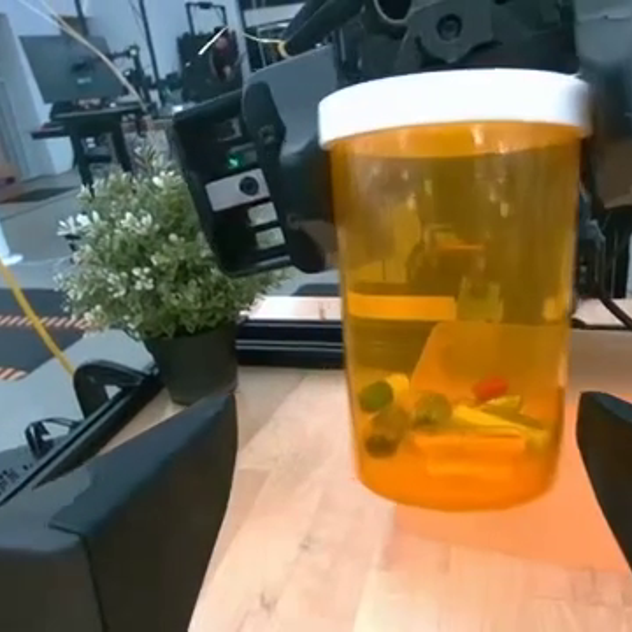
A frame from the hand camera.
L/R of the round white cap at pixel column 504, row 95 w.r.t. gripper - Right
